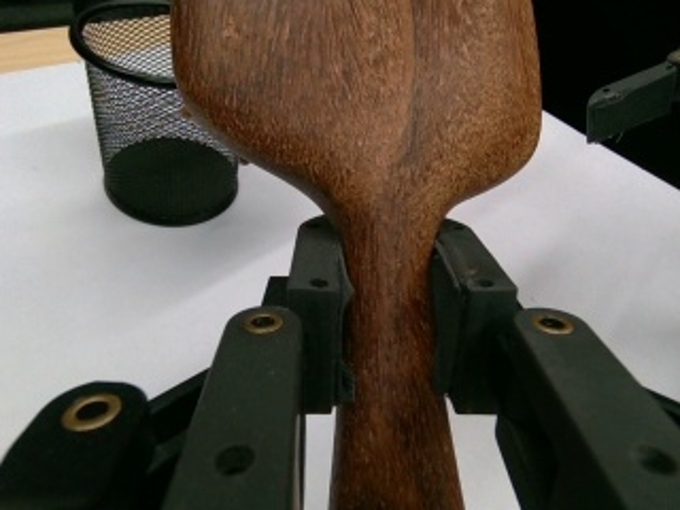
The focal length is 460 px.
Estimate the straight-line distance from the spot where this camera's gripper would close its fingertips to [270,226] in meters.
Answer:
0.201

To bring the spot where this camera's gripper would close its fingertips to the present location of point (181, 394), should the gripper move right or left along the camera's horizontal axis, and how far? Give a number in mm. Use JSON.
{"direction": "left", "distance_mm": 37}

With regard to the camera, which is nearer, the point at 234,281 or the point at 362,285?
the point at 362,285

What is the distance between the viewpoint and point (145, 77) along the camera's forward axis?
0.210 metres

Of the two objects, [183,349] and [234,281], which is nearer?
[183,349]

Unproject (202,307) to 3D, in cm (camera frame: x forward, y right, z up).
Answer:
(25.1, -7.4, -2.8)

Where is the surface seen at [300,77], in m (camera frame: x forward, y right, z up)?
(0.093, -0.008, 0.036)

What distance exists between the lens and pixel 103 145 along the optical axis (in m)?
0.256

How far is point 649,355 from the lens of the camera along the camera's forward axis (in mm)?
304

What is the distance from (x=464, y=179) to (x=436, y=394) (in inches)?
1.77

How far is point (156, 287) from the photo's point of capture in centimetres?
25.2

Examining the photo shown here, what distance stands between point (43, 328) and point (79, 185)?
4.06 inches

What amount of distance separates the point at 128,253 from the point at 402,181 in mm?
214

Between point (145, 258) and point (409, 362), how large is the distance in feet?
0.707

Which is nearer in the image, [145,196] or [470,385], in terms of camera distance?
[470,385]

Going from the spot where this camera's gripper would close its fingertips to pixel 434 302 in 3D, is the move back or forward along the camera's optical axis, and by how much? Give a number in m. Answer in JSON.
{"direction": "back", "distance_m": 0.019}

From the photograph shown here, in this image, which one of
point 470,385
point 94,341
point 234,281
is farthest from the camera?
point 234,281

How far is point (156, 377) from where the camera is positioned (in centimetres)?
22.0

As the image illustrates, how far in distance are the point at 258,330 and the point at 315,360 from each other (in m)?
0.014

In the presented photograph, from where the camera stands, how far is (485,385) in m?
0.081

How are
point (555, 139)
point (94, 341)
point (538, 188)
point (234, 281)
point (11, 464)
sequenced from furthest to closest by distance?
1. point (555, 139)
2. point (538, 188)
3. point (234, 281)
4. point (94, 341)
5. point (11, 464)

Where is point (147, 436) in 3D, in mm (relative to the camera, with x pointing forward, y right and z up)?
(61, -25, -24)

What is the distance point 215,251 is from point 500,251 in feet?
0.666

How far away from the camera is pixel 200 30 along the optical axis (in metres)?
0.092

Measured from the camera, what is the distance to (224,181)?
0.934 feet

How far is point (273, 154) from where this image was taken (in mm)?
97

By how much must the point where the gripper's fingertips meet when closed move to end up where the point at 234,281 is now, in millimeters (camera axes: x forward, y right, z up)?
(156, -73, -13)
